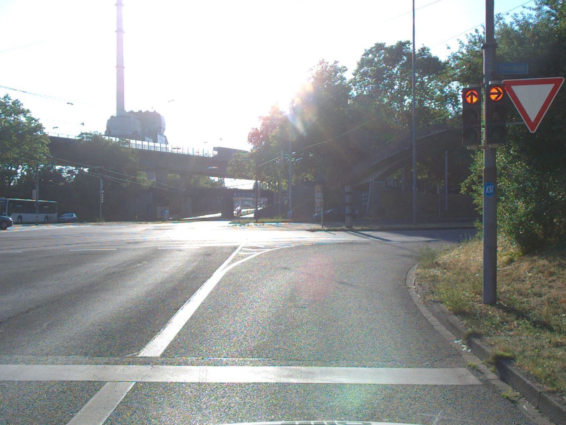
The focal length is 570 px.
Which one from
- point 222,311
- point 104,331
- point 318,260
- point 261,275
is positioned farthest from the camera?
point 318,260

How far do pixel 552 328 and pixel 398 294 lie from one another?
3.88 metres

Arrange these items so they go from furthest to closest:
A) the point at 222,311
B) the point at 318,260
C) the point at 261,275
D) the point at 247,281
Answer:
1. the point at 318,260
2. the point at 261,275
3. the point at 247,281
4. the point at 222,311

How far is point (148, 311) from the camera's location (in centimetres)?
839

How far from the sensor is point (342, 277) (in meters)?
12.4

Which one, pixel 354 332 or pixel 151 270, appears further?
pixel 151 270

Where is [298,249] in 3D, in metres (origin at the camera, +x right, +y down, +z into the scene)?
(0.52, 1.23, 19.69)

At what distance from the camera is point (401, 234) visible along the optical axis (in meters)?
29.2

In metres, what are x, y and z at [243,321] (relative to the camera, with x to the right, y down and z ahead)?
(-0.53, 1.39, 7.64)

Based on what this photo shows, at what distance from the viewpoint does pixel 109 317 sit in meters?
7.93

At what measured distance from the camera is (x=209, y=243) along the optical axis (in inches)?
909

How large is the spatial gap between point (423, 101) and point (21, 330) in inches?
2809

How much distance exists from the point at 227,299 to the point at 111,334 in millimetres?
2730

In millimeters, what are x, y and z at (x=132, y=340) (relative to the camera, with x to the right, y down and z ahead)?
(-1734, 1407, 6619)

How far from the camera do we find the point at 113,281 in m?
11.7

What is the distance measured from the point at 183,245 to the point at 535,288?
15256 mm

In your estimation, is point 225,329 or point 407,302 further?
point 407,302

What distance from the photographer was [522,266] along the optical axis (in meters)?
10.9

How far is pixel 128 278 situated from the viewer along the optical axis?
12.1m

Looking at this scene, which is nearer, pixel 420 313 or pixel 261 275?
pixel 420 313

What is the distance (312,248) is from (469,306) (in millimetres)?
12731

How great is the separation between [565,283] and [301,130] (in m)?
71.2

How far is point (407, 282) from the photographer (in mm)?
11638
